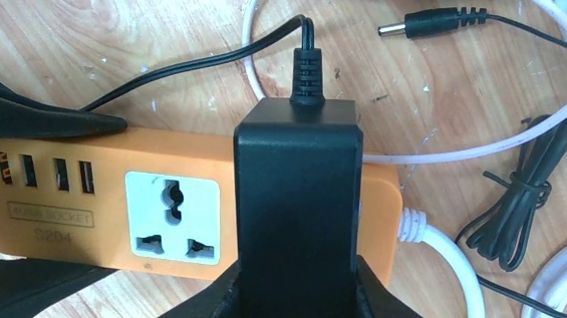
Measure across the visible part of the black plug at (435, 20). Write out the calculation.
True span ~ 3.7 cm
Opposite edges: (377, 31), (487, 12)
Span in the image = sqrt((487 - 377)**2 + (31 - 12)**2) = 112 px
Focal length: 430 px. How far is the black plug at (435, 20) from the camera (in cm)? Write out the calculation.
Distance from the camera = focal length * true span / span in the image = 430 * 3.7 / 112 = 14.2 cm
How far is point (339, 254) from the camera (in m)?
0.104
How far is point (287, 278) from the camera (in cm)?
10.7
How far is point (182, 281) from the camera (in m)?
0.203
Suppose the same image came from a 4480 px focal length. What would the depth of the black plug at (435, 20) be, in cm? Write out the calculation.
Distance from the camera = focal length * true span / span in the image = 4480 * 3.7 / 112 = 148.0 cm
